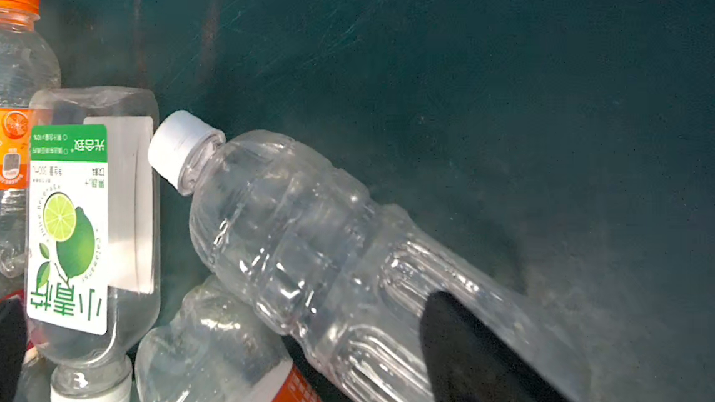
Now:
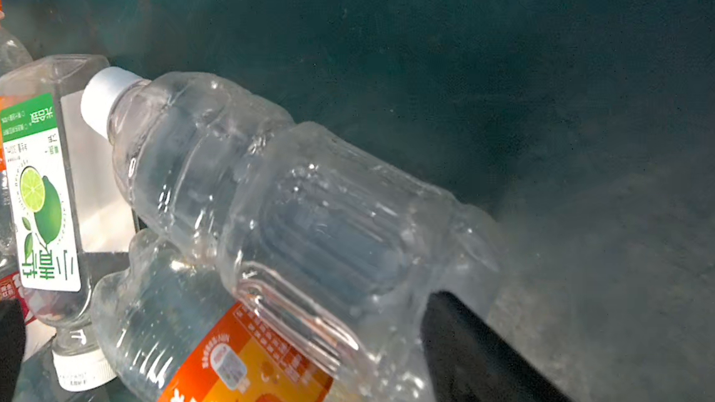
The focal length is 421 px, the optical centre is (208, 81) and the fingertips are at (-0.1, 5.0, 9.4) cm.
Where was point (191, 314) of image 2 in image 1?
[251, 384]
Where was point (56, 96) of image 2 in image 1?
[109, 129]
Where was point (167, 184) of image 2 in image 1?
[264, 251]
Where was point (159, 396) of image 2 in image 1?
out of view
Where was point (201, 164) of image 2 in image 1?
[301, 237]
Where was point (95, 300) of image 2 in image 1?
[141, 353]
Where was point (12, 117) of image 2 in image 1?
[49, 137]
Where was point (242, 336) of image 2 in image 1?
out of view
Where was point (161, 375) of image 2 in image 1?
out of view
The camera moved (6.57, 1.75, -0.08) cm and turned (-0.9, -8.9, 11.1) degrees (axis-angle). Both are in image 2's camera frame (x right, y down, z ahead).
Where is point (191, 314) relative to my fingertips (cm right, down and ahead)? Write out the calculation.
In image 1: (251, 384)
Lens distortion: small
Without the rotation = (251, 384) rotated by (0.9, 8.9, -11.1) degrees = (377, 365)
Shift in x = 377 - 191 = 186 px
Pixels from centre = 377 - 208 = 169 px
Depth = (focal length * move right - pixels from centre * move ahead) / shift = (421 * 6.57 - 169 * (-0.08)) / 186 = (2765.97 - (-13.52)) / 186 = 2779.49 / 186 = 14.9 cm
Right of the camera: about -0.6 cm
Down from the camera: about 7.8 cm
Offset = (right, down, depth) - fingertips = (-0.6, 7.8, 14.9) - (-0.1, 5.0, 9.4) = (-0.5, 2.8, 5.5) cm
If I closed now, would that point be between the fingertips? no
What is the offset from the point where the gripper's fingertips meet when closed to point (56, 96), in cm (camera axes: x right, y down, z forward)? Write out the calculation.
In image 1: (109, 129)
Lens distortion: small
Without the rotation = (109, 129) rotated by (0.9, 8.9, -11.1) degrees = (186, 133)
Shift in x = 186 - 56 = 130 px
Pixels from centre = 186 - 208 = -22 px
Depth = (focal length * move right - pixels from centre * move ahead) / shift = (421 * 6.57 - (-22) * (-0.08)) / 130 = (2765.97 - 1.76) / 130 = 2764.21 / 130 = 21.3 cm
Right of the camera = (x - centre x) * depth / focal length = (56 - 208) * 21.3 / 421 = -7.7 cm
Down from the camera = (y - centre y) * depth / focal length = (96 - 81) * 21.3 / 421 = 0.8 cm
Offset = (right, down, depth) - fingertips = (-7.7, 0.8, 21.3) - (-0.1, 5.0, 9.4) = (-7.6, -4.2, 11.9) cm
If I closed now, would that point be between the fingertips? no
